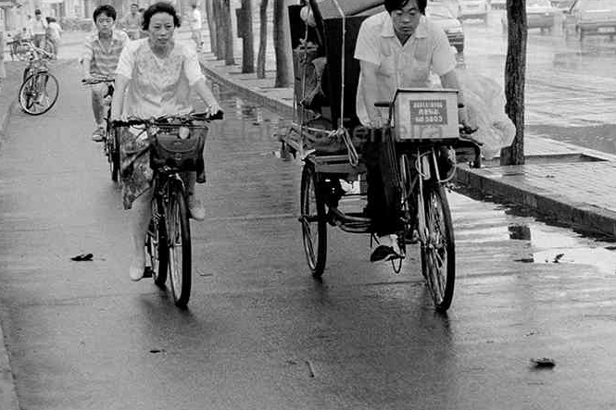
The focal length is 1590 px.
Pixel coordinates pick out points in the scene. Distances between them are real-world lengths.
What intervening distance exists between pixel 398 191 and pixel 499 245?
2299 mm

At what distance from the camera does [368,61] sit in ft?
30.1

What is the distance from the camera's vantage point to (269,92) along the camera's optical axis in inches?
1237

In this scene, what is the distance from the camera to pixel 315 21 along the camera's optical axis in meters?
10.6

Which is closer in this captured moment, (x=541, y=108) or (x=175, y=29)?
(x=175, y=29)

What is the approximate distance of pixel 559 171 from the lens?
14.8m

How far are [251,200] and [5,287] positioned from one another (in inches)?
178

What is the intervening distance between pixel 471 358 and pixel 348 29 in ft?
10.8

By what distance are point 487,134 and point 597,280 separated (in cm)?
116

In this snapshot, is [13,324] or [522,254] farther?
[522,254]

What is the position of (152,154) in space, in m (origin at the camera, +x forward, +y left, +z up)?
(9.29, 0.91, 0.30)

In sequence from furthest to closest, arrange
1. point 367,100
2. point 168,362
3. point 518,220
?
point 518,220
point 367,100
point 168,362

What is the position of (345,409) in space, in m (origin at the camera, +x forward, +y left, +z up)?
(6.64, -0.15, -0.85)

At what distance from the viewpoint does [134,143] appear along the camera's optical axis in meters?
9.49

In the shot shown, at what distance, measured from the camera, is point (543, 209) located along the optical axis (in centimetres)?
1280

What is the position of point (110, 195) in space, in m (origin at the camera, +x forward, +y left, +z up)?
(15.25, 1.88, 0.09)

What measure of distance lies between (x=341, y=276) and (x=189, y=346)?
2194 mm

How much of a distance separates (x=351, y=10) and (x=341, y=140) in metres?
1.84

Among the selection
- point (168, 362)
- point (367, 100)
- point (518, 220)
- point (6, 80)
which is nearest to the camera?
point (168, 362)

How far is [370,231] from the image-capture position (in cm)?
933

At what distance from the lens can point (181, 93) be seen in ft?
31.9

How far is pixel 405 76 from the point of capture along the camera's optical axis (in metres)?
9.21

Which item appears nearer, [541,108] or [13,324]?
[13,324]
